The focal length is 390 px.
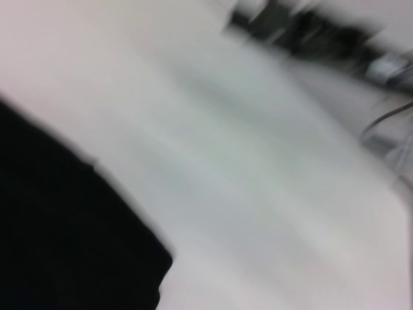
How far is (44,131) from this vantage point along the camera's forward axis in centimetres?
32.0

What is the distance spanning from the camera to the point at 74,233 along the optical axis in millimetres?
277

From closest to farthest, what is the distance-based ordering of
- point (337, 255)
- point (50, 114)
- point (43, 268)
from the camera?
point (43, 268)
point (50, 114)
point (337, 255)

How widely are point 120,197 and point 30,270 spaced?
0.093m

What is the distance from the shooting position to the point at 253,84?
626 mm

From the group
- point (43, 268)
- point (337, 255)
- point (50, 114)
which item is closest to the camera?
point (43, 268)

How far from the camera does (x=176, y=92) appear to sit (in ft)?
1.571

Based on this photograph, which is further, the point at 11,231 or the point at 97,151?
the point at 97,151

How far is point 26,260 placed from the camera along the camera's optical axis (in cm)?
24.8

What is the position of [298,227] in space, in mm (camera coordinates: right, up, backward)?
(112, -80, -455)

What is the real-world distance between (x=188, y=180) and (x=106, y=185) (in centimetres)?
9.6

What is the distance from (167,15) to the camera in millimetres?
591

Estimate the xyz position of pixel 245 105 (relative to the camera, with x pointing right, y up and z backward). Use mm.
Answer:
(63, 75, -566)

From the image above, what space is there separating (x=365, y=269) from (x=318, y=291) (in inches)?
4.34

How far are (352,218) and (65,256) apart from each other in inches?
15.91

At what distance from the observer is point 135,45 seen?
19.23 inches

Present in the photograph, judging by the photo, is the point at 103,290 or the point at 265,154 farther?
the point at 265,154

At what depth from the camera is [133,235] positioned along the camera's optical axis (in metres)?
0.304

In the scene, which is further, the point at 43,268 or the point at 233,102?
the point at 233,102

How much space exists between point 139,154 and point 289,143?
27.6 centimetres

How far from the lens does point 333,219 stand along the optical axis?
1.668ft

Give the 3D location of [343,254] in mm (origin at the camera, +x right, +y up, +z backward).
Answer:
(167, -114, -469)

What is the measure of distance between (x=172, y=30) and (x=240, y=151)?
0.218m
